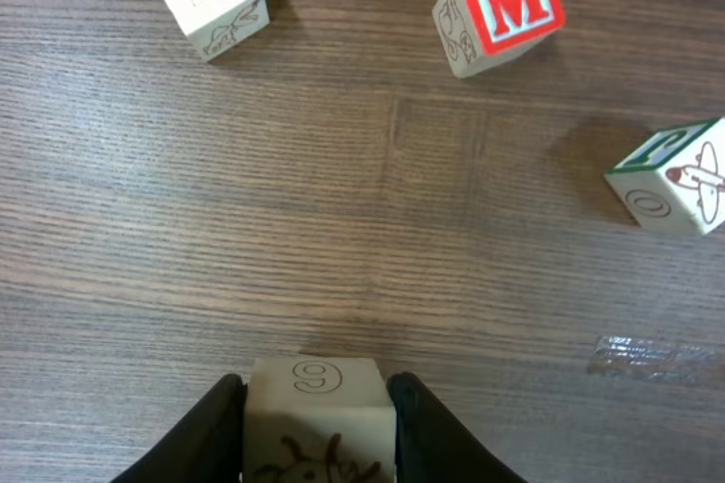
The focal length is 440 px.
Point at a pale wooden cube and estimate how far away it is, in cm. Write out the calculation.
Position in the image: (322, 417)
Opposite edges: (245, 419), (396, 419)
Span in pixels = 396 - 245 = 151 px
Real span ≈ 2.7 cm
Depth = focal length · real span / span in pixels = 440 · 2.7 / 151 = 7.9 cm
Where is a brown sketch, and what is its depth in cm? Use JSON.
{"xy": [222, 38], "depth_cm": 16.3}
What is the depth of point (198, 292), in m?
0.184
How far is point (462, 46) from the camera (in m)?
0.160
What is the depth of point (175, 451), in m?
0.062
